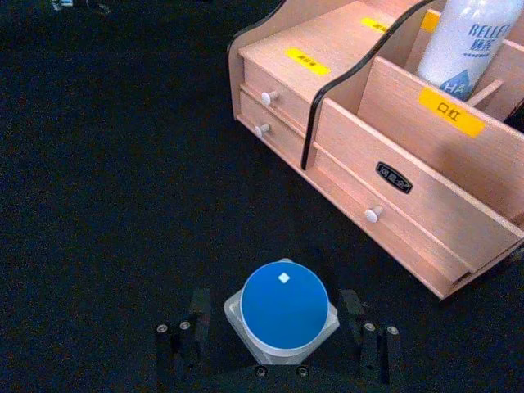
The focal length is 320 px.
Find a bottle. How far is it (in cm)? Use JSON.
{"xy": [473, 28], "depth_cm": 20.4}
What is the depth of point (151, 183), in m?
0.315
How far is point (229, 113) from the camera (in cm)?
37.6
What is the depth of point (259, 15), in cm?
52.0
